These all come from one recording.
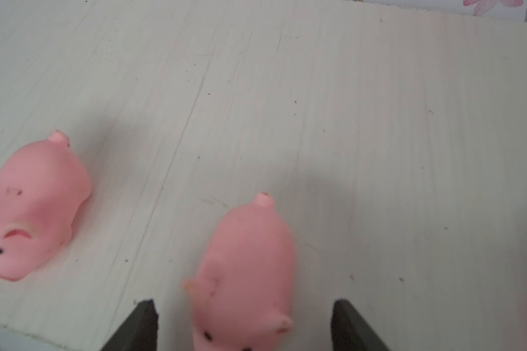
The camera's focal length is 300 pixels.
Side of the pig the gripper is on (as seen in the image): right
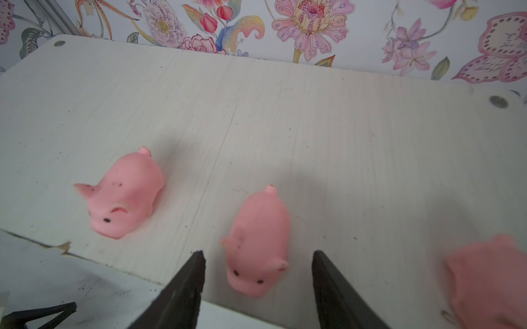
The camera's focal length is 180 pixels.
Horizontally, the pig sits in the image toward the left.
